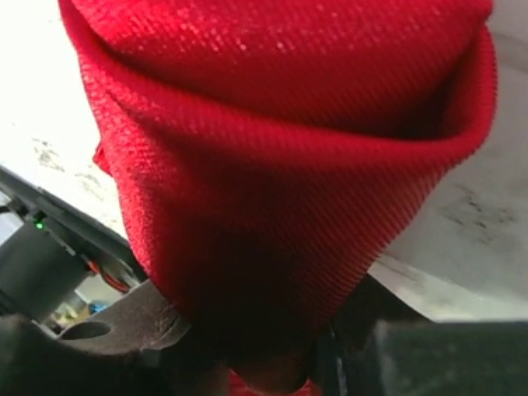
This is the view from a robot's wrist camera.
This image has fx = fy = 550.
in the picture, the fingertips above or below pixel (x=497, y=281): above
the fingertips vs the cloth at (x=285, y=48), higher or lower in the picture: lower
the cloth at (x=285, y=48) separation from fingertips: 9.9 centimeters
